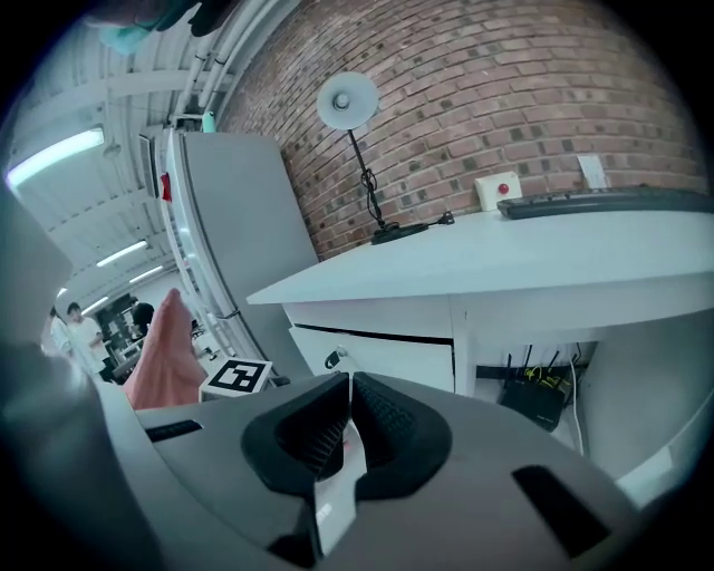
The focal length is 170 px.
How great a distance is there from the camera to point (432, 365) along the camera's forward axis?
0.175 metres

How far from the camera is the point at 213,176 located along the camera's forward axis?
0.473 metres

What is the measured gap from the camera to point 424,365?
182 millimetres

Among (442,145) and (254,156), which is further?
(254,156)

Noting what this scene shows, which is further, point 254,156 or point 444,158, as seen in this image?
point 254,156

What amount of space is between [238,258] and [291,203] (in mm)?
397

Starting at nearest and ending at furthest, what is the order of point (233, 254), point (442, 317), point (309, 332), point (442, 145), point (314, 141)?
point (442, 317) → point (309, 332) → point (442, 145) → point (233, 254) → point (314, 141)

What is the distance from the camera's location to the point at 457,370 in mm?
156

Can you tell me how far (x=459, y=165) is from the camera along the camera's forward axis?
0.433 meters

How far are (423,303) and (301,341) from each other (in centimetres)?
27.1

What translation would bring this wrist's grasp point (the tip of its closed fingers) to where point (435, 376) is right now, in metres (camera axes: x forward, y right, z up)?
(0.071, 0.103, -0.053)

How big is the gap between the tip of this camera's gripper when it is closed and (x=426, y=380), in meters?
0.142

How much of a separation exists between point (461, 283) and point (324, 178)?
869 millimetres

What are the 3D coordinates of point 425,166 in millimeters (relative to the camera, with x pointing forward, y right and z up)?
(493, 247, 430)

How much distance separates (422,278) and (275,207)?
82.5 centimetres

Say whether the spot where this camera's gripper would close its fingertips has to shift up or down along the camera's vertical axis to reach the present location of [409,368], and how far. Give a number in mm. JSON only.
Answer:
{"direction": "down", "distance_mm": 49}

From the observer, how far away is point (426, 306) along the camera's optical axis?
0.493 ft

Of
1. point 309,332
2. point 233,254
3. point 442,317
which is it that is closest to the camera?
point 442,317

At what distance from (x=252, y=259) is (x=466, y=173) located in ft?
2.767

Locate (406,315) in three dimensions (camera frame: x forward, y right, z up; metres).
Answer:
(0.167, 0.052, -0.027)

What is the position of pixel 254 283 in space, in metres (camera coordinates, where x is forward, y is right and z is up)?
(0.612, -0.400, 0.018)

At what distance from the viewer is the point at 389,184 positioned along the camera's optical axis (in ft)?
1.935

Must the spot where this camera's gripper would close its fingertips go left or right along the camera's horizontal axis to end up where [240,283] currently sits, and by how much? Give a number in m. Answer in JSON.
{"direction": "left", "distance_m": 0.428}

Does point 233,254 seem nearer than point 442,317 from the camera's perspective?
No

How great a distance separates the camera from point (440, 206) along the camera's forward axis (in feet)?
1.738

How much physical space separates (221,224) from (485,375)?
4.140ft

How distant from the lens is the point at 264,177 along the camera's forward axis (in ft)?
2.143
